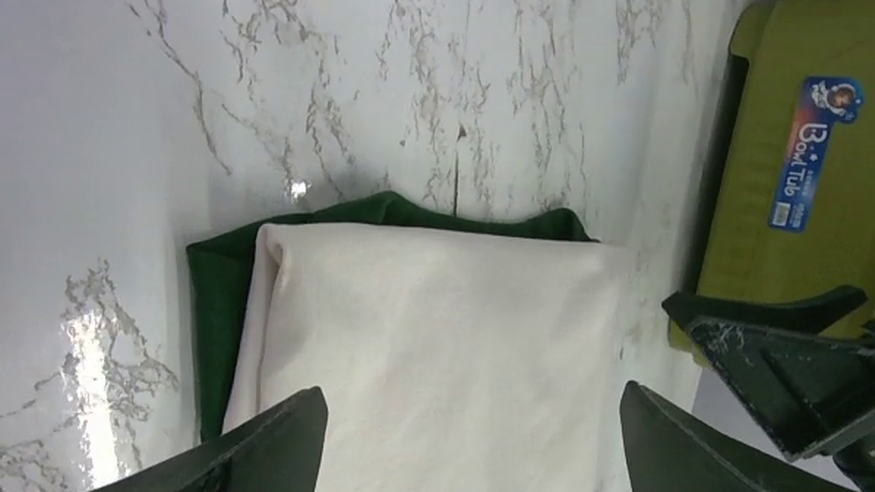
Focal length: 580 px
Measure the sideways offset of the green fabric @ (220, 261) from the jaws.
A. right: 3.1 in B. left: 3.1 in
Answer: B
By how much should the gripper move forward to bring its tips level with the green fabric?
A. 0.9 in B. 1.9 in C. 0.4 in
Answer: B
